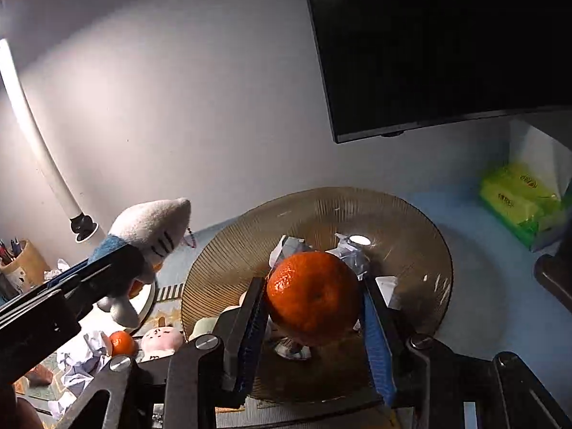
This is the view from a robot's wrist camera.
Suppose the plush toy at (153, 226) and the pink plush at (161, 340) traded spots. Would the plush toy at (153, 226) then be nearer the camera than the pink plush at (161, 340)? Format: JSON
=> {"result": "no"}
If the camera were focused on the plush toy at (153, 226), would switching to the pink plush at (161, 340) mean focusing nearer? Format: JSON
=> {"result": "no"}
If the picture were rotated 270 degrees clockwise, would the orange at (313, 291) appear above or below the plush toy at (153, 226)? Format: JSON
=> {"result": "above"}
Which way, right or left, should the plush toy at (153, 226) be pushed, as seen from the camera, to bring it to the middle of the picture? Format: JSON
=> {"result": "right"}
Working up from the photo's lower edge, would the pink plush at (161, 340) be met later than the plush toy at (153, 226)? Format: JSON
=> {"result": "no"}
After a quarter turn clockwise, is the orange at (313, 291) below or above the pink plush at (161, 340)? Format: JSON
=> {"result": "below"}
